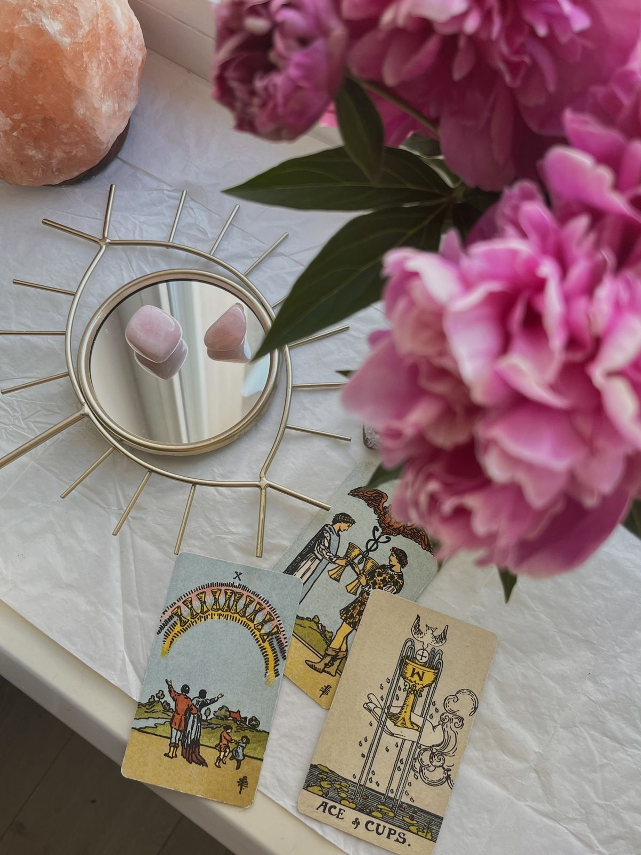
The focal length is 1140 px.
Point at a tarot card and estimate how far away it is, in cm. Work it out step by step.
Position in the image: (213, 681)
Opposite edges: (185, 792), (242, 566)
Size in pixels = sqrt((242 - 185)**2 + (792 - 566)**2) = 233 px
Real size ~ 12.5 cm
Depth = focal length * real size / size in pixels = 1140 * 12.5 / 233 = 61.2 cm
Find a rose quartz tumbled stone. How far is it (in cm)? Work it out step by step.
Position in the image: (153, 333)
Opposite edges: (133, 315), (173, 351)
Size in pixels = sqrt((173 - 133)**2 + (351 - 315)**2) = 54 px
Real size ~ 3.1 cm
Depth = focal length * real size / size in pixels = 1140 * 3.1 / 54 = 65.4 cm
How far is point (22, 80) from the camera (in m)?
0.63
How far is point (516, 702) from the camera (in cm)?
60.3
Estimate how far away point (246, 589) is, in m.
0.62
